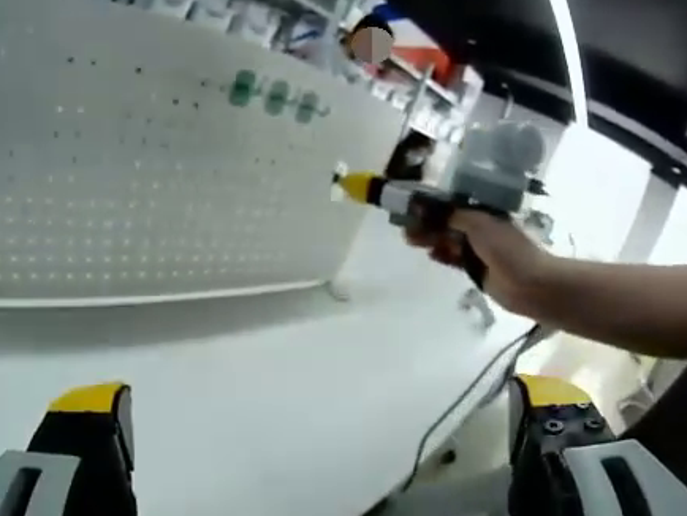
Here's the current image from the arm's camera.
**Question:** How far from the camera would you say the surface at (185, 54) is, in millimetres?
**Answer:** I'd estimate 278 millimetres.

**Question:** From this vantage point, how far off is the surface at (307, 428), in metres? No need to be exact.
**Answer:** 0.36 metres.

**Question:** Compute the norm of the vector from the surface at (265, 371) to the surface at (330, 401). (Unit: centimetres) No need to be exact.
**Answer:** It comes to 9 centimetres.

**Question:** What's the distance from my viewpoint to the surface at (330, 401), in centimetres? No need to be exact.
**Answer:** Maybe 42 centimetres.

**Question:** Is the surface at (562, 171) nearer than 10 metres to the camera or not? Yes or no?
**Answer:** yes

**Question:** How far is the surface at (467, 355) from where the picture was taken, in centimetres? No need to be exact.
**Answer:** Close to 65 centimetres.

